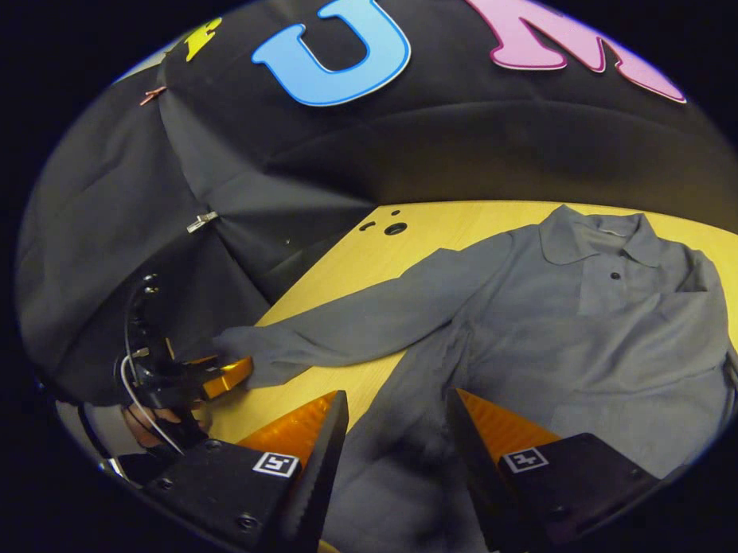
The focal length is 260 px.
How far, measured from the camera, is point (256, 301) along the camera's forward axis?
0.852 m

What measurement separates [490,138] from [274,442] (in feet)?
1.706

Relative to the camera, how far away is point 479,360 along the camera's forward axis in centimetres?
24.0

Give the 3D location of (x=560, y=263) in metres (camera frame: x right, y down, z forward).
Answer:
(0.282, -0.025, 0.303)

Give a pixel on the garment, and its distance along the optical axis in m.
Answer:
(597, 329), 0.182 m

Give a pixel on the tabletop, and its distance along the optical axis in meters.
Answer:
[439, 220], 0.535 meters

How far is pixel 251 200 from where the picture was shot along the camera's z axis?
2.175 feet

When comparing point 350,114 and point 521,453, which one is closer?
point 521,453

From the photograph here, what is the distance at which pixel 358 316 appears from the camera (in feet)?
1.234

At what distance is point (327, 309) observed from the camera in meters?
0.407

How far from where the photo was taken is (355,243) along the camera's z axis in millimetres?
630

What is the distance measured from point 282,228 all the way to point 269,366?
20.28 inches

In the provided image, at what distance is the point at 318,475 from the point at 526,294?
0.323 meters

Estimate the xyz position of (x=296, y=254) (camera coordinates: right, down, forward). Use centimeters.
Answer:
(-24.2, -8.5, 82.6)

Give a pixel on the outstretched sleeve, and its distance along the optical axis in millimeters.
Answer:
(359, 325), 365 millimeters

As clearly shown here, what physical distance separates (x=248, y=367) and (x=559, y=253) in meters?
0.542

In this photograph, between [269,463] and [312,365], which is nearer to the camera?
[269,463]

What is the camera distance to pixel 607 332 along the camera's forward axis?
0.168 m

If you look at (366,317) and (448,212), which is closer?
(366,317)

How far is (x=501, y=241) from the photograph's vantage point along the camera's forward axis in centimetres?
39.5
